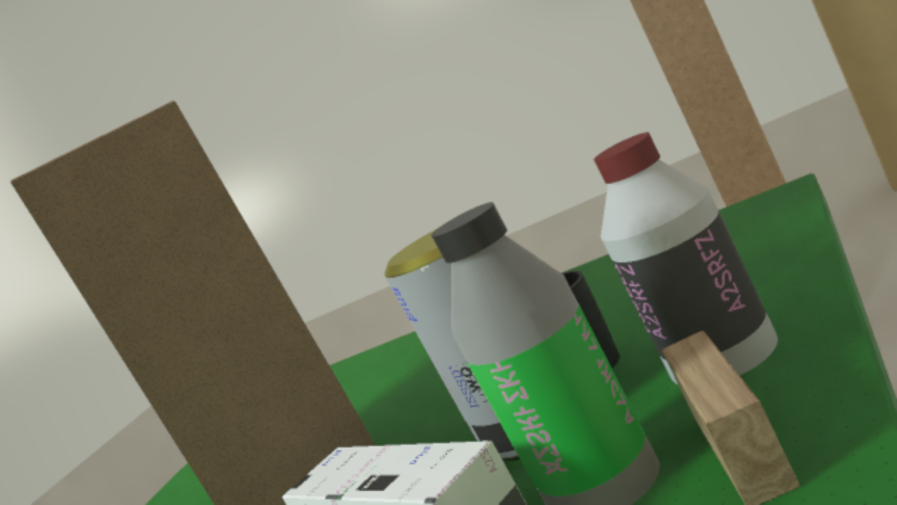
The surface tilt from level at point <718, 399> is 0 deg.
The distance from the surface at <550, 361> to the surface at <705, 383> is 6.2 cm.
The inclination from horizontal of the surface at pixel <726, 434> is 90 deg.
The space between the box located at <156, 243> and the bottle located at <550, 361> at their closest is 10.6 cm.
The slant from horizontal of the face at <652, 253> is 89 deg.
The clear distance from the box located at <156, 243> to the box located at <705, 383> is 17.1 cm.
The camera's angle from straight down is 80 deg.
